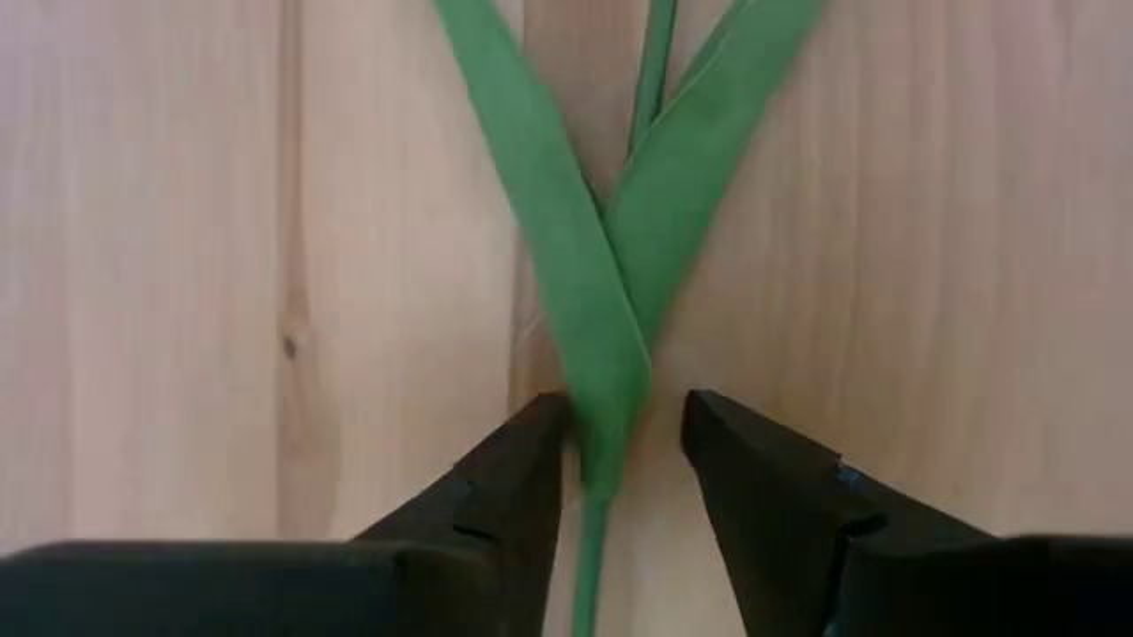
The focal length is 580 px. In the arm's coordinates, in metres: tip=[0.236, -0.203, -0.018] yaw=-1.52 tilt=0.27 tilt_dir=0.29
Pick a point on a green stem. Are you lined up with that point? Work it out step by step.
Green stem: pixel (595, 505)
Where the gripper would land: (624, 424)
Offset right in the image: about -0.005 m
Offset up in the image: about -0.014 m
Image right, in the arm's axes = (cos(yaw), sin(yaw)) = (cos(-1.52), sin(-1.52)) = (0.051, -0.999)
Image up, in the arm's axes = (-sin(yaw), cos(yaw)) = (0.999, 0.051)
Move = offset right * image right + offset up * image up = -0.005 * (0.051, -0.999) + (-0.014) * (0.999, 0.051) = (-0.014, 0.004) m
Target = tip + move = (0.236, -0.203) + (-0.014, 0.004) = (0.222, -0.199) m
Distance to move = sqrt((-0.014)^2 + 0.004^2) = 0.015 m
Lined up (within 0.02 m)? 0.015 < 0.02, so yes
